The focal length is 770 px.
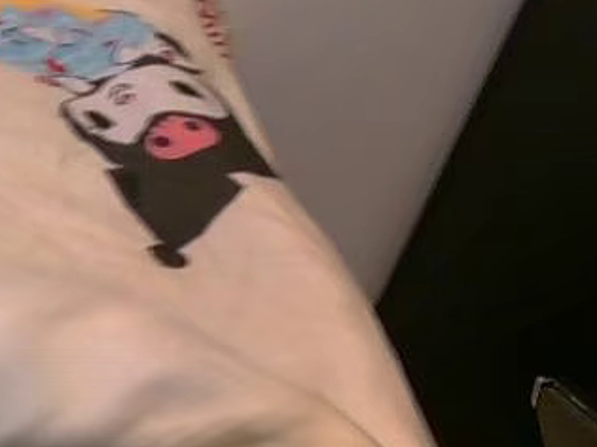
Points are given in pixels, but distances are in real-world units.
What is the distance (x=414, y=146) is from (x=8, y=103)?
2.238 feet

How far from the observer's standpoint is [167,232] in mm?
330

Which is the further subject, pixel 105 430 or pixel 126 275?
pixel 126 275

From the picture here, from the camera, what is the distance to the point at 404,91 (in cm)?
97.3

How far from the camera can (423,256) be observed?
1.017 meters

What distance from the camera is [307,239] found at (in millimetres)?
348

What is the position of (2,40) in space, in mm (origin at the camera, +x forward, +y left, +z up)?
(452, 171, 105)

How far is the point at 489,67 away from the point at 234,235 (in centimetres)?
72.9

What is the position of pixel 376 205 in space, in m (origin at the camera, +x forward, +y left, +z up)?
(1.034, -0.102, 0.022)

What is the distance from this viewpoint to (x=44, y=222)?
308mm

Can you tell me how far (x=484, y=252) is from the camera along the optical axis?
36.02 inches

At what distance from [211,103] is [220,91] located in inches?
1.94

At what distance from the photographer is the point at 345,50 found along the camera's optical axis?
3.058ft

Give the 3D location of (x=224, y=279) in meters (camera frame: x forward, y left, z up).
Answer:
(0.308, 0.030, -0.023)

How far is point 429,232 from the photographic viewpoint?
1.016 m

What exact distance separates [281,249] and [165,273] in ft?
0.187

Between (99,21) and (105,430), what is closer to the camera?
(105,430)

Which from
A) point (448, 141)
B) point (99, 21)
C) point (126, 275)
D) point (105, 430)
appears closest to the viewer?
point (105, 430)

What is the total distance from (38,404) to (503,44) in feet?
3.160

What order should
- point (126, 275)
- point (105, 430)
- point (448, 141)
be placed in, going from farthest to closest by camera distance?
point (448, 141)
point (126, 275)
point (105, 430)

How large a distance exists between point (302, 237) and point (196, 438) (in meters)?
0.268

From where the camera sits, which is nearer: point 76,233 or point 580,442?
point 580,442

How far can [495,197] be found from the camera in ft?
3.018
